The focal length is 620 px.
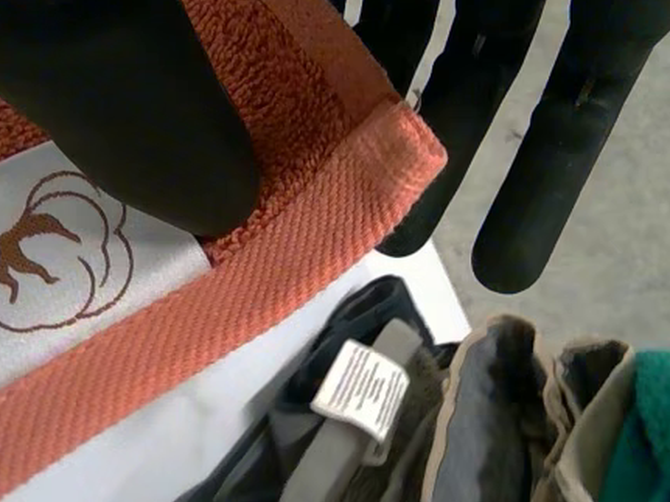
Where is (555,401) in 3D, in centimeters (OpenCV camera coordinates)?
(8.3, 5.7, 22.9)

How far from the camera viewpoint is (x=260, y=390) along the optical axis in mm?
277

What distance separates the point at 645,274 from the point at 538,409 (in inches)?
14.33

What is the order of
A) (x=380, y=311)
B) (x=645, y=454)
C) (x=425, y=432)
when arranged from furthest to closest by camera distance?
1. (x=380, y=311)
2. (x=425, y=432)
3. (x=645, y=454)

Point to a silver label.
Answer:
(30,271)

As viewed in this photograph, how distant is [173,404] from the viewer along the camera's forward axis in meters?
0.229

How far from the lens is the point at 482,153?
1.828 feet

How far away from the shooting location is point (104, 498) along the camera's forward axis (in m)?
0.190

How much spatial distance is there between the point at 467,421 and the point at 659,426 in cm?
6.5

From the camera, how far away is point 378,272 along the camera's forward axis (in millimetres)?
446

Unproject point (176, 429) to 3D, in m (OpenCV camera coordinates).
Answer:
(-0.059, 0.067, 0.226)

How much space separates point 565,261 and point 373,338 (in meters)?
0.328

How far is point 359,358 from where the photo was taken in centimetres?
25.3

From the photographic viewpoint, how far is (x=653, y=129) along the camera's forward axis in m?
0.507

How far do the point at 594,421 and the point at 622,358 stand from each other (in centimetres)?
3.9

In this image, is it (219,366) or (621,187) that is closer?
(219,366)

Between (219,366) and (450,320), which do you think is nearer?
(219,366)

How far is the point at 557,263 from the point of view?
57.0cm
